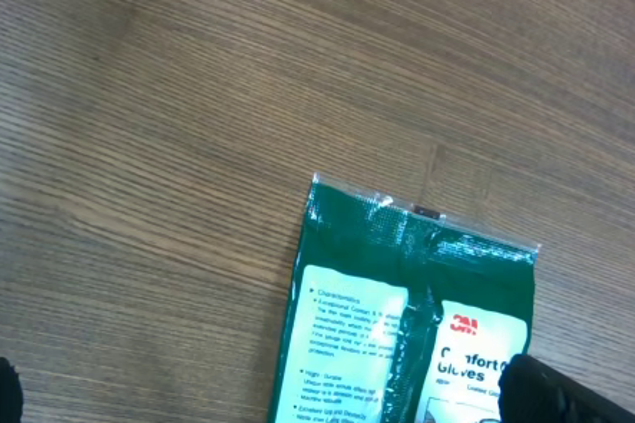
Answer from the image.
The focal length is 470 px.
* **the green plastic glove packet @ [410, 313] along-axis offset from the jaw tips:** 107 mm
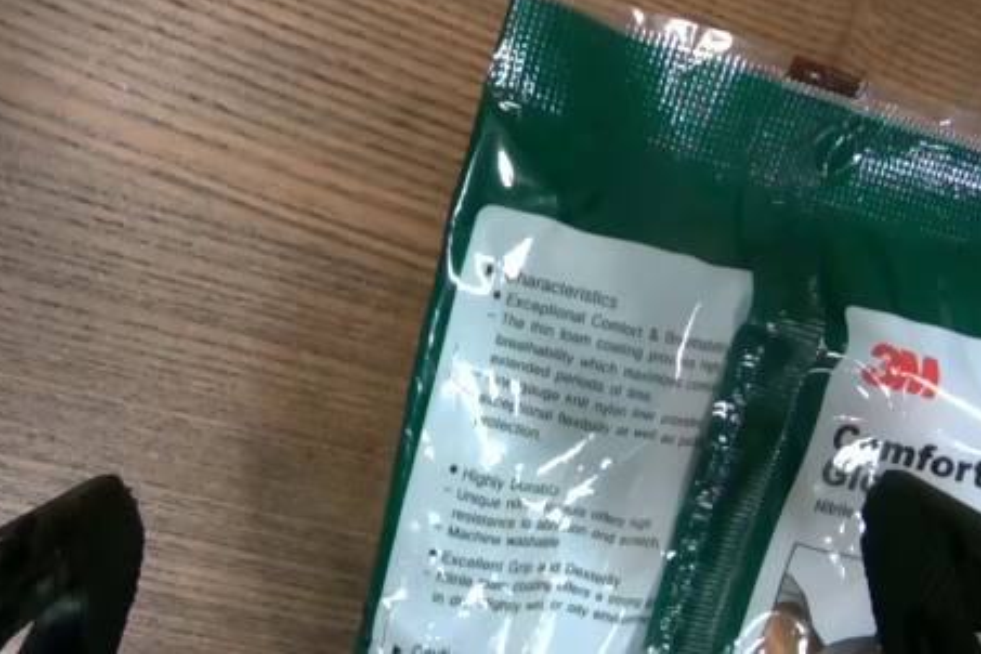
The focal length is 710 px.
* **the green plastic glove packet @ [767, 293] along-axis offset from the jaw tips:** 44 mm
